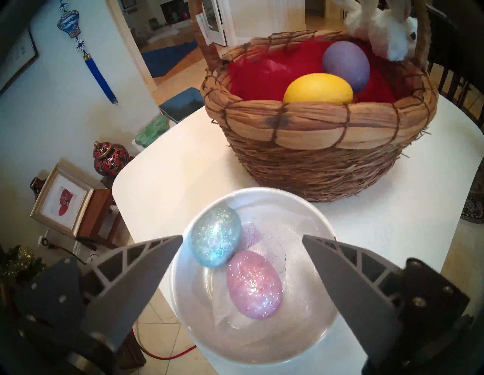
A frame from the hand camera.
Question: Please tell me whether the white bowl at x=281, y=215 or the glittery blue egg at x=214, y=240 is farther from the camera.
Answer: The white bowl.

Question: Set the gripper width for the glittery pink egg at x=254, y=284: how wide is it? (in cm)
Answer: Approx. 3.9 cm.

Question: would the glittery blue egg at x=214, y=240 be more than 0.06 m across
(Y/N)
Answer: N.

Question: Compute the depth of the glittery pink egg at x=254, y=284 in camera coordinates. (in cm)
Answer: Approx. 12.8 cm.

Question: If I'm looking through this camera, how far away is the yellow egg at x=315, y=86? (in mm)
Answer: Approx. 129 mm.

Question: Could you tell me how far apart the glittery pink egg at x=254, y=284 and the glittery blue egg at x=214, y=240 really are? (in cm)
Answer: Approx. 4.5 cm.

